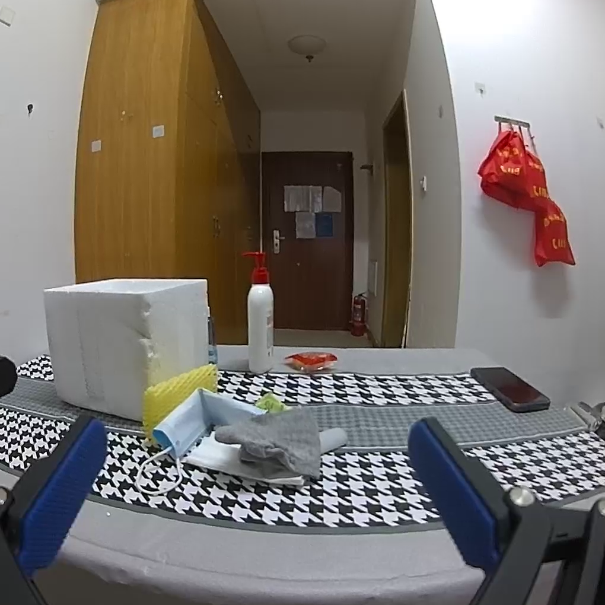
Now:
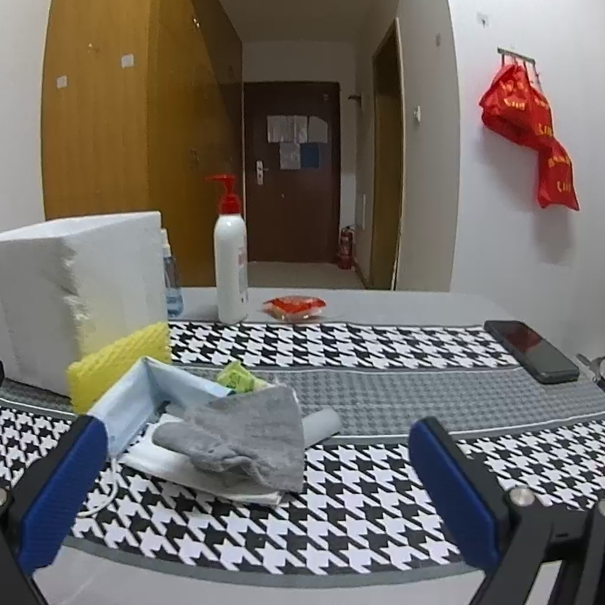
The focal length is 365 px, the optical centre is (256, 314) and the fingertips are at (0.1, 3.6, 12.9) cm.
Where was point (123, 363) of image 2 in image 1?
[184, 391]
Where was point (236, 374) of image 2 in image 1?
[269, 402]
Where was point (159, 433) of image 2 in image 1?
[219, 432]
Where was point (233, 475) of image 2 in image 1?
[270, 465]
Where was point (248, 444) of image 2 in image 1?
[281, 442]
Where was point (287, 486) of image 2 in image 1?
[309, 471]
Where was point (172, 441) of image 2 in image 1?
[232, 434]
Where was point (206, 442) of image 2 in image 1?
[253, 437]
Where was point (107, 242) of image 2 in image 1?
[171, 301]
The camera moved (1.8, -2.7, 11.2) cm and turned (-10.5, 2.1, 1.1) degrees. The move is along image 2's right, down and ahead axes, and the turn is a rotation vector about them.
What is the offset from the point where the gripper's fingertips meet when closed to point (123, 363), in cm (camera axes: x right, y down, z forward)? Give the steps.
In image 1: (184, 391)
Lens distortion: too large to triangulate
Estimated depth: about 29.0 cm
Right of the camera: about -11.3 cm
Down from the camera: about 4.2 cm
Offset = (right, down, depth) - fingertips = (-11.3, 4.2, 29.0) - (0.1, 3.6, 12.9) = (-11.4, 0.6, 16.1) cm
Between the fingers? no
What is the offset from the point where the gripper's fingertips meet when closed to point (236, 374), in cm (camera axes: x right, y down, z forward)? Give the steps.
In image 1: (269, 402)
Lens distortion: small
With the camera's turn undone = (269, 402) rotated by (10.5, -2.1, -1.1) degrees = (256, 333)
Parallax in y = 333 - 374 = -41 px
Pixels from centre = 333 - 314 = 19 px
Depth = (focal length * move down - pixels from centre * move ahead) / parallax = (365 * (-2.7) - 19 * 11.2) / (-41) = (-985.5 - 212.8) / (-41) = -1198.3 / (-41) = 29.2 cm
Right of the camera = (x - centre x) * depth / focal length = (236 - 256) * 29.2 / 365 = -1.6 cm
Down from the camera = (y - centre y) * depth / focal length = (374 - 314) * 29.2 / 365 = 4.8 cm
Offset = (right, down, depth) - fingertips = (-1.6, 4.8, 29.2) - (0.1, 3.6, 12.9) = (-1.7, 1.2, 16.3) cm
Between the fingers? no
